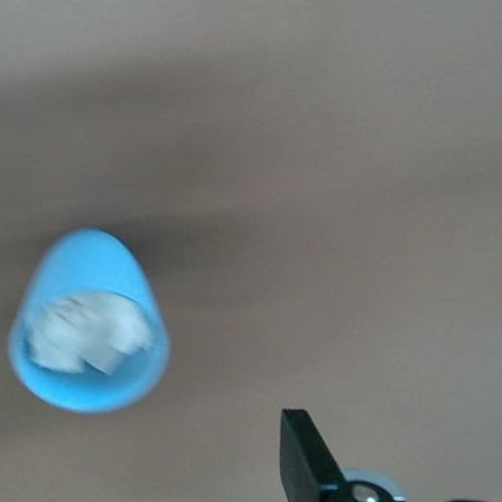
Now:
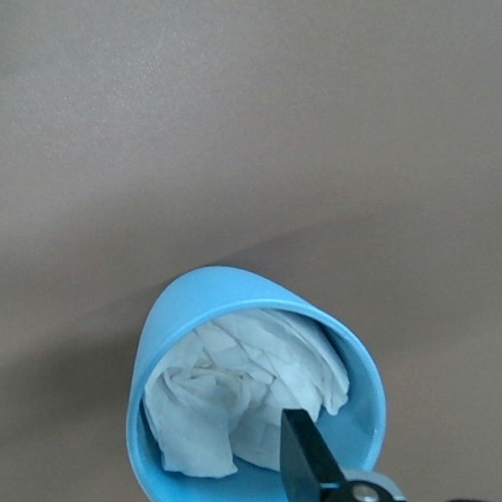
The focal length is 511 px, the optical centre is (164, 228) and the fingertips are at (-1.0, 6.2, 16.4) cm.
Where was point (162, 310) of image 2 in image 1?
[48, 270]
